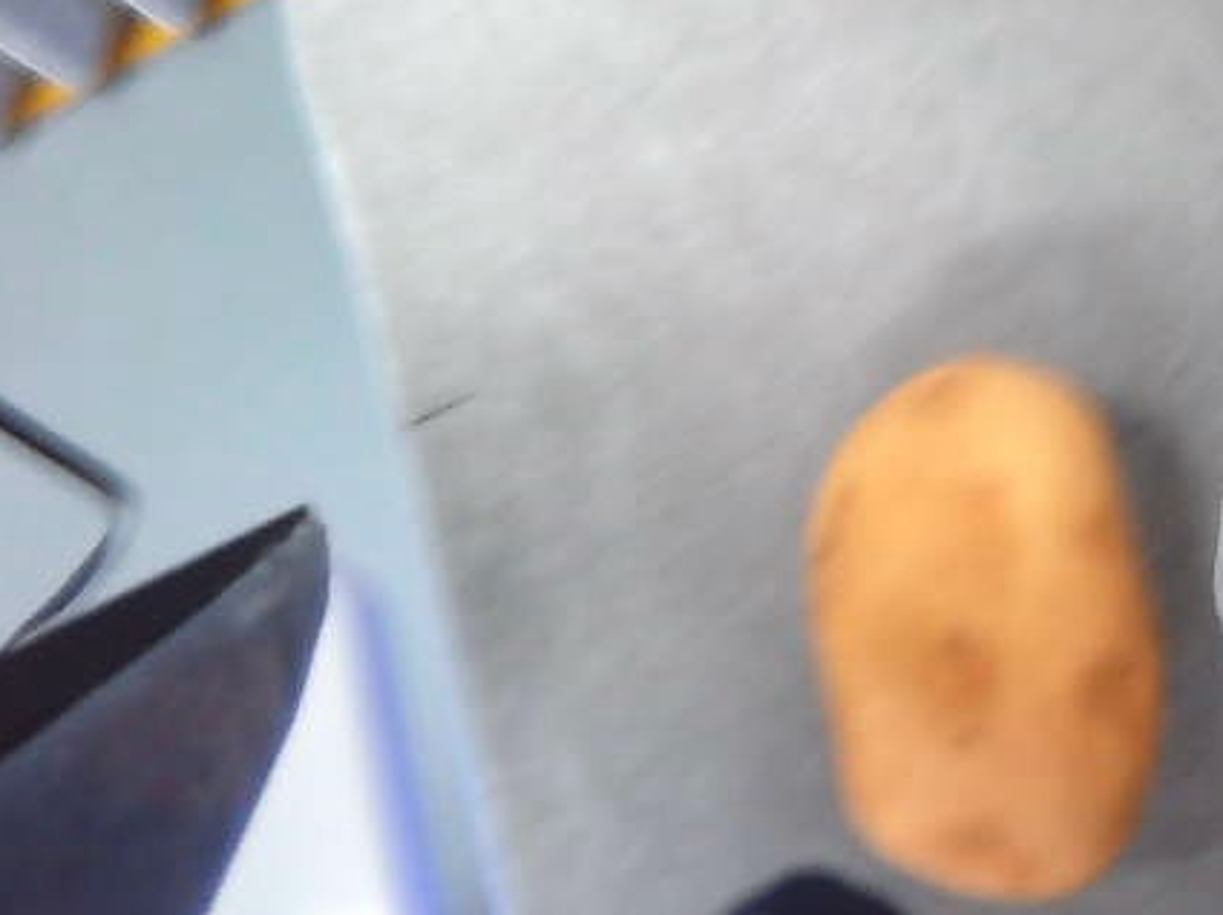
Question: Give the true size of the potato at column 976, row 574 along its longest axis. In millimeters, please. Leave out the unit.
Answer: 92

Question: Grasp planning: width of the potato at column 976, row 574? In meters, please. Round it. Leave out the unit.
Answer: 0.06

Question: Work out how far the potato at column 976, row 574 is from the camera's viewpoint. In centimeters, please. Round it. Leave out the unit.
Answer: 22

